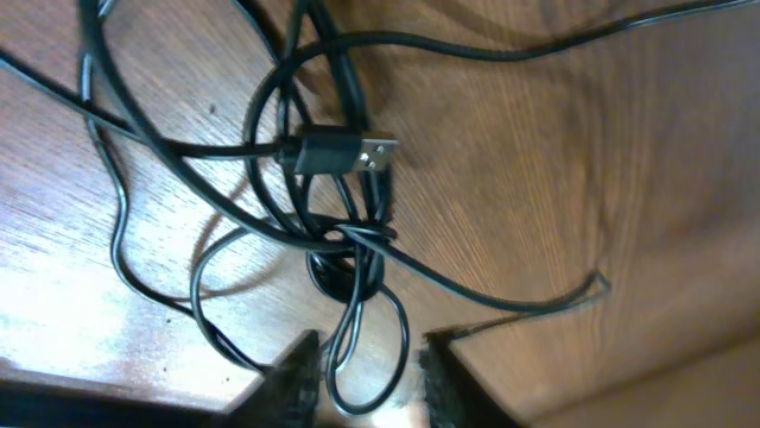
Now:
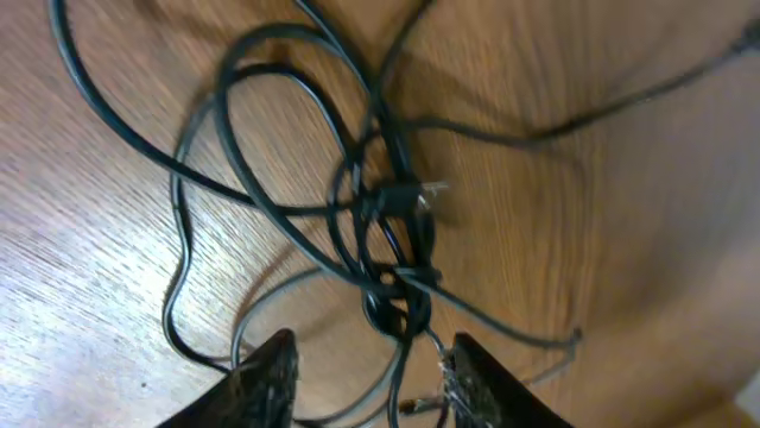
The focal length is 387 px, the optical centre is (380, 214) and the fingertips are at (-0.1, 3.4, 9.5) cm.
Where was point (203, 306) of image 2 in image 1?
[156, 249]
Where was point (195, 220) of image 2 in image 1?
[129, 163]
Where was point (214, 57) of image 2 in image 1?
out of view
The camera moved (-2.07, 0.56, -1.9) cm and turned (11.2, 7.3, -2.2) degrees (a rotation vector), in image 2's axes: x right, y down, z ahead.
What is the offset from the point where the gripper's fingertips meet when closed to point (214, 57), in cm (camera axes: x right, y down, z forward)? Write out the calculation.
In image 1: out of view, so can't triangulate
Depth by eye ~ 11.1 cm
Right of the camera = (x - centre x) * depth / focal length = (214 - 380) * 11.1 / 387 = -4.8 cm
Down from the camera = (y - centre y) * depth / focal length = (57 - 214) * 11.1 / 387 = -4.5 cm
Offset = (right, down, depth) - fingertips = (-4.8, -4.5, 11.1) - (-0.1, 3.4, 9.5) = (-4.7, -7.9, 1.6) cm
Is that point where the fingertips would close? no
